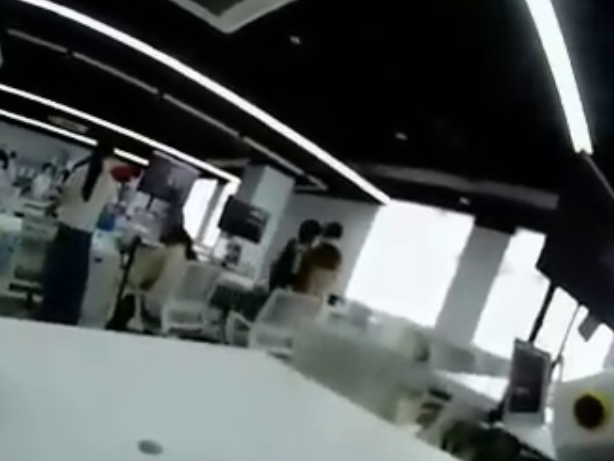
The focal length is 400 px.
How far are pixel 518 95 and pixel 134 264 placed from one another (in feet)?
10.804

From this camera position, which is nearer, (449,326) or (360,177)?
(449,326)

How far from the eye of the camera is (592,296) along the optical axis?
0.900 meters

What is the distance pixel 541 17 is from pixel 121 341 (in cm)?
193.9

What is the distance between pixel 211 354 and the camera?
1.129 metres

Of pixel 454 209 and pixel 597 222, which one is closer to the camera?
pixel 597 222

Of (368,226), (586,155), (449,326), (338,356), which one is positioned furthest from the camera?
(368,226)

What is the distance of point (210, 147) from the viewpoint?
6.535m

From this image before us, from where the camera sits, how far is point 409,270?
5287 millimetres

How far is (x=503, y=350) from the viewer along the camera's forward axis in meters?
4.161

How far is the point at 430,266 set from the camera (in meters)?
5.141

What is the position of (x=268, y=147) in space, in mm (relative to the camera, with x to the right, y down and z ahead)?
(-624, -1243, 5893)

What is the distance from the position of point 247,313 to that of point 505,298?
3.116m

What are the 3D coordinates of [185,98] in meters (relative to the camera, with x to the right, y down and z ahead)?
(-1.676, -1.786, 4.915)

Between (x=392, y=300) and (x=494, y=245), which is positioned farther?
(x=392, y=300)

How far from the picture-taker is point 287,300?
10.816ft

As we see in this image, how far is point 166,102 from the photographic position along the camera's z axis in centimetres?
512.6

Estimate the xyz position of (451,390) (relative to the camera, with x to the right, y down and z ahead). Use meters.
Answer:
(0.872, 0.978, 2.191)

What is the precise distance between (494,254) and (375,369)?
13.246ft

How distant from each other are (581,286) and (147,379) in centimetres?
109.1

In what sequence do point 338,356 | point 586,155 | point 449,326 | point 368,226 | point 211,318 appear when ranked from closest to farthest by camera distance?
point 586,155
point 338,356
point 211,318
point 449,326
point 368,226

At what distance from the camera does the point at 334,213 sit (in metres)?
6.369

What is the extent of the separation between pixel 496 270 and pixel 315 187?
323.7 cm
